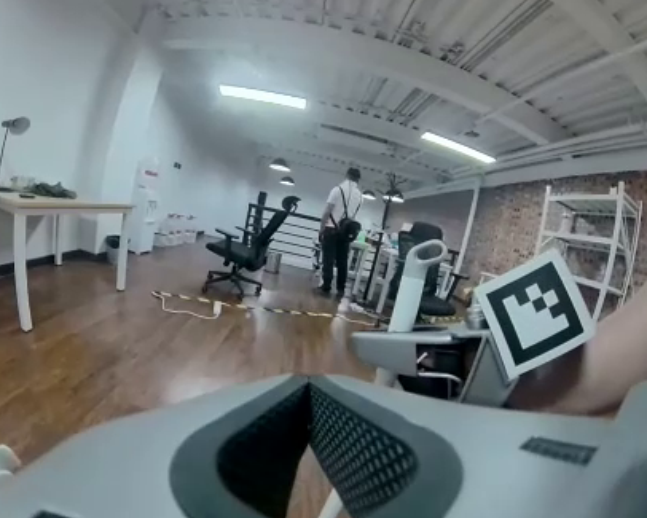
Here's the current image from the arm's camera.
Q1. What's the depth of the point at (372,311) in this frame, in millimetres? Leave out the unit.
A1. 5044

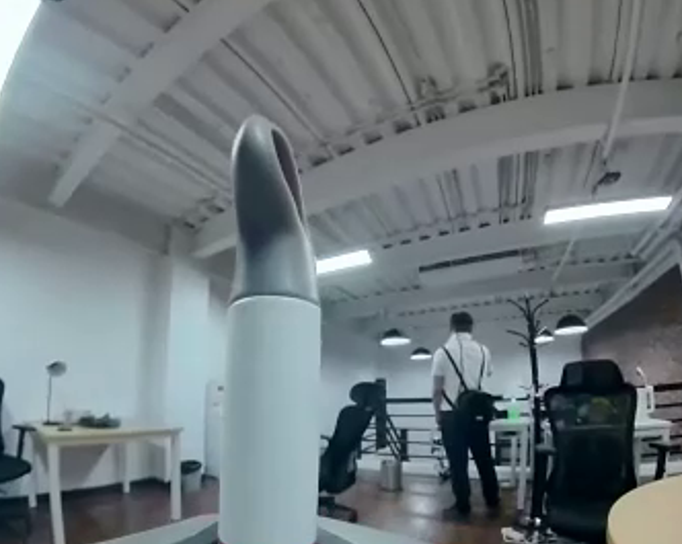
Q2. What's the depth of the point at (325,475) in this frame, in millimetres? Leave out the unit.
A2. 3182

